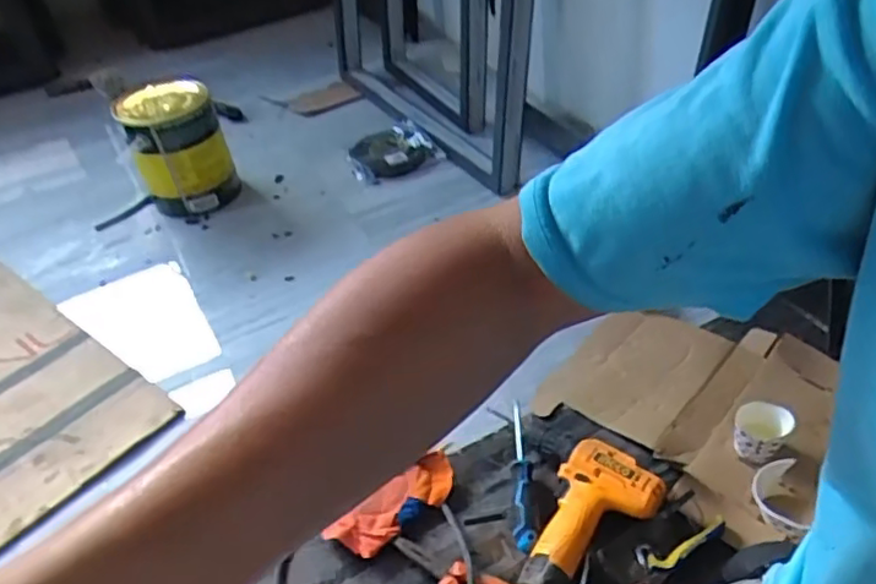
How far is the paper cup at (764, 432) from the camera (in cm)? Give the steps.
Edges: (762, 400), (762, 464)
Actual span across the view ≈ 8.0 cm
Span in pixels = 464 - 400 = 64 px
Focal length ≈ 700 px
Distance = focal length × actual span / span in pixels = 700 × 8.0 / 64 = 87.5 cm
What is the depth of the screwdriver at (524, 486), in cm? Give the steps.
Edges: (519, 404), (521, 551)
Actual span across the view ≈ 18.1 cm
Span in pixels = √((521 - 519)² + (551 - 404)²) = 147 px
Distance = focal length × actual span / span in pixels = 700 × 18.1 / 147 = 86.2 cm
